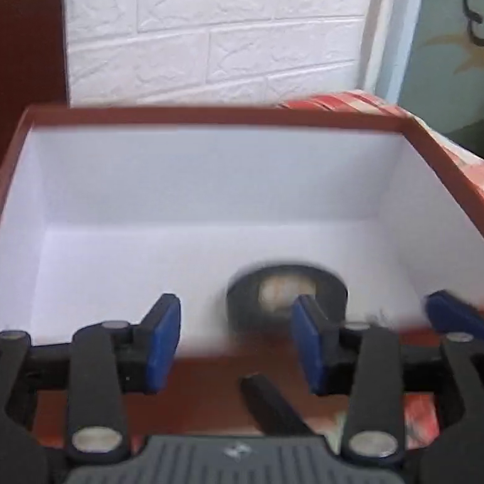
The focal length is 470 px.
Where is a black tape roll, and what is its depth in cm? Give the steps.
Pixel: (260, 295)
Edges: (226, 300), (346, 300)
Span in pixels = 346 − 226 = 120 px
Physical span ≈ 7.7 cm
Distance from the camera = focal length × physical span / span in pixels = 470 × 7.7 / 120 = 30.2 cm
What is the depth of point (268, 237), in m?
0.369
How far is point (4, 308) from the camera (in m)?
0.211
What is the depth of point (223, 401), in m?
0.185
